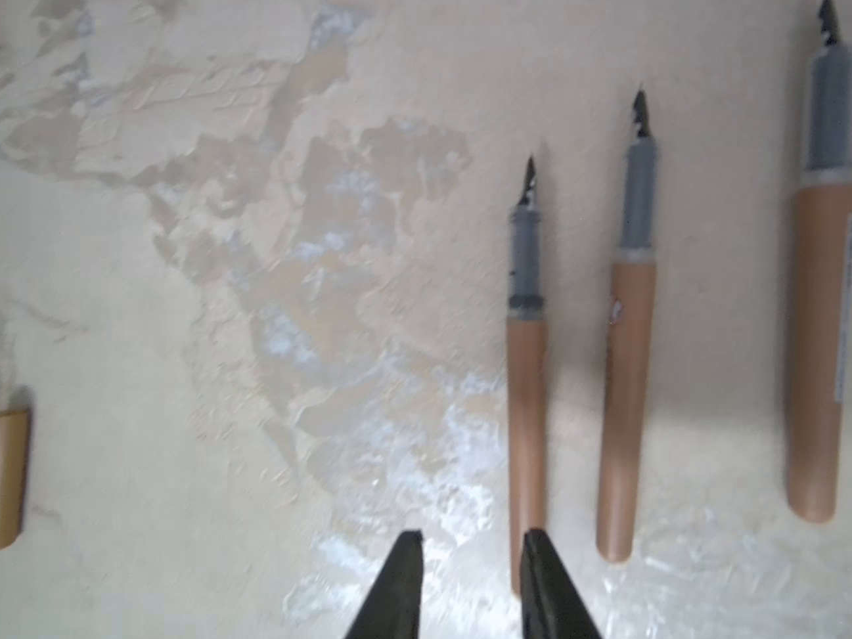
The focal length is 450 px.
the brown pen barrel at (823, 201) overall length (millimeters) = 81
